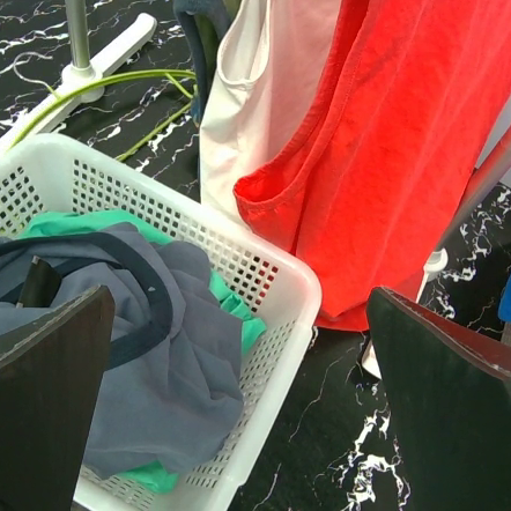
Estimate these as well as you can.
Prompt: Does the right side of the frame lie nearer to the white basket @ (50, 172) than the left side does? Format: JSON
Response: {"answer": "no"}

Prompt: Tapping the green garment @ (153, 476) on its right edge sends it which way, toward the centre or away from the centre of the image? Format: JSON
Response: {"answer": "away from the centre"}

